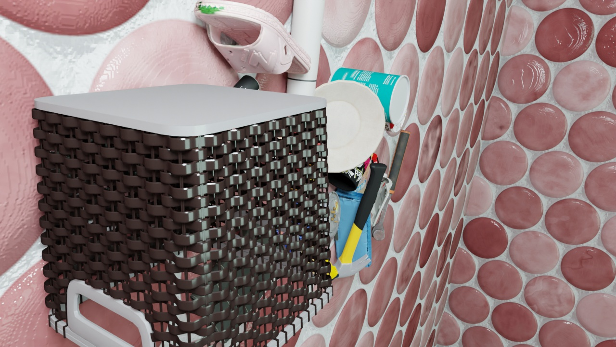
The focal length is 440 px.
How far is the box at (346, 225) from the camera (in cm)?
110.1
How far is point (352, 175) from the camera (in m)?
0.967
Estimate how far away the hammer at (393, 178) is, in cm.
125.6
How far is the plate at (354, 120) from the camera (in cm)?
86.0
